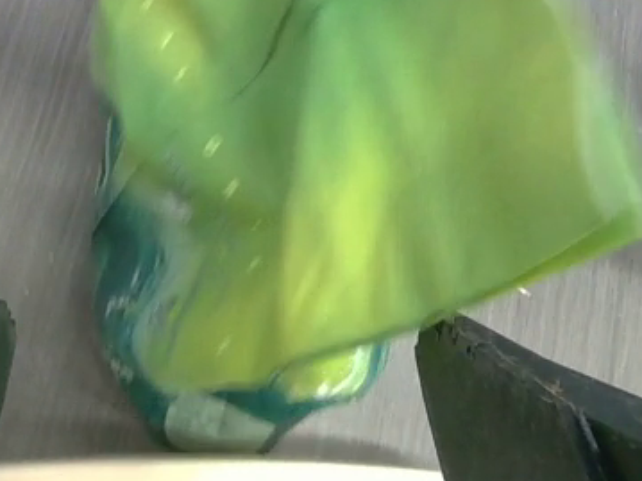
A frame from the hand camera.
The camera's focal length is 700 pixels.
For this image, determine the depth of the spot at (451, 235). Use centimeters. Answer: 13.7 cm
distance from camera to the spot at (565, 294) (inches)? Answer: 17.9 in
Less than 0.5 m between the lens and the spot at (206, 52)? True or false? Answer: true
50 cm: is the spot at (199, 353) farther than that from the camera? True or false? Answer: false
